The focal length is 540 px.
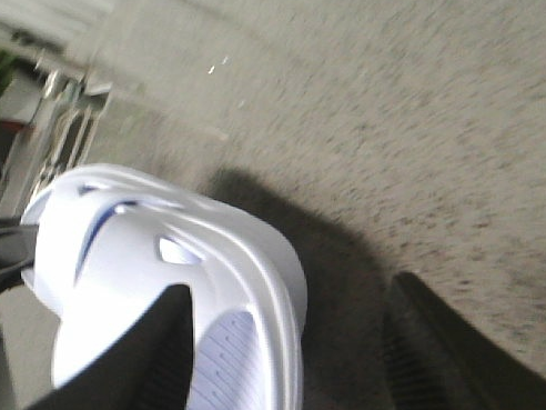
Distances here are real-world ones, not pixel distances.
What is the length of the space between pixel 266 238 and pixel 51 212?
168 millimetres

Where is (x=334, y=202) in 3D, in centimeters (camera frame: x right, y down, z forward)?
(3.4, -0.1, 30.1)

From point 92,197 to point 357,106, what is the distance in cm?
16.2

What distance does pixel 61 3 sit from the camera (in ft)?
4.10

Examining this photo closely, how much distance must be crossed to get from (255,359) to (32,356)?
0.65 m

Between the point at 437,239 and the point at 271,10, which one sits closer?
the point at 437,239

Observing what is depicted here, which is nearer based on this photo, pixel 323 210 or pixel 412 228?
pixel 412 228

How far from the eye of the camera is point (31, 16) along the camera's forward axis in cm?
146.5

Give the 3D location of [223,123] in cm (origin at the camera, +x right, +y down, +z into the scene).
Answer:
(-4.2, -6.9, 46.3)

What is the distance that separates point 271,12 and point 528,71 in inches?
11.00

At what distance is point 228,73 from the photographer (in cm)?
49.1

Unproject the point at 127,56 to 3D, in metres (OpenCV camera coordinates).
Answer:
(-0.234, -0.239, 0.871)

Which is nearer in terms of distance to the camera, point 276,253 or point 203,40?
point 276,253

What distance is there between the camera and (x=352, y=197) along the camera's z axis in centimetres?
29.0

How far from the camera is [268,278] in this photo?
0.705 feet

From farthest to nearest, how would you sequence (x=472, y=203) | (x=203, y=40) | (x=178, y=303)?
(x=203, y=40)
(x=472, y=203)
(x=178, y=303)

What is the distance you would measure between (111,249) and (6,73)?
1580mm

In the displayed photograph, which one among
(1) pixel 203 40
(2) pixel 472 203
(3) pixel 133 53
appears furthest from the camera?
(3) pixel 133 53

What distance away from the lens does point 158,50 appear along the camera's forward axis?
0.72m

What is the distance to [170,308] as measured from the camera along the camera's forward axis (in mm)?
102

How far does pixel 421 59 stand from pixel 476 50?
0.04 metres

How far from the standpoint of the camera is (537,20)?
0.726 feet

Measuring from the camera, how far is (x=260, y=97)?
0.42 meters
